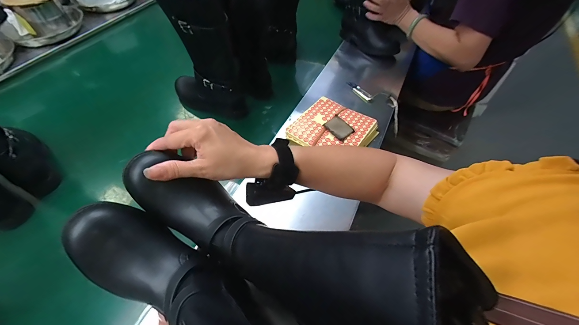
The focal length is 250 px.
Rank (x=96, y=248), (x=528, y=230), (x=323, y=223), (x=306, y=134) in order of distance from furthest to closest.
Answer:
(x=306, y=134), (x=323, y=223), (x=96, y=248), (x=528, y=230)

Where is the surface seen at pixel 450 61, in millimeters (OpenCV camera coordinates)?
(487, -305, 751)

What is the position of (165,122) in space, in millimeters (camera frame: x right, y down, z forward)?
(-346, -111, 690)

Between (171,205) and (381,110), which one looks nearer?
(171,205)

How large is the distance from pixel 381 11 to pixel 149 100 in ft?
2.483

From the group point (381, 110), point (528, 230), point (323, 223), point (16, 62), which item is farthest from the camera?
point (16, 62)

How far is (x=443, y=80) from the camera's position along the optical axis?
0.891 metres

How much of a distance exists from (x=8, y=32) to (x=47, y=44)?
161 millimetres

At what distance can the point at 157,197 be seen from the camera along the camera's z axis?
0.936 ft

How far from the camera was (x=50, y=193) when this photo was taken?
55.1 cm

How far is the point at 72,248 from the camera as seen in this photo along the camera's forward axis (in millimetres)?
244

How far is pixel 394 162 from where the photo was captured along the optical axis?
0.370m

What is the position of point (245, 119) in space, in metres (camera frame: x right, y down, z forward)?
(-0.121, -0.117, 0.675)

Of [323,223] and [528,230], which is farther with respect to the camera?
[323,223]

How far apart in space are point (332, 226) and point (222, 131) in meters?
0.306

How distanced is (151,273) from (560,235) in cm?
36.2

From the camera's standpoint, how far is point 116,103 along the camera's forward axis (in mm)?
804

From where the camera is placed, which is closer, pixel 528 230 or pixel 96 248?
pixel 528 230

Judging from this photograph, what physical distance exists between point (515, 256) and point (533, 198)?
55mm

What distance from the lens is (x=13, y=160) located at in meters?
0.478

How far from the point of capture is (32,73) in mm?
843

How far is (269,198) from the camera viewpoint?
36.2 centimetres

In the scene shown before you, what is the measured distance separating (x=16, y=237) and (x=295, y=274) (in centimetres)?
64.8
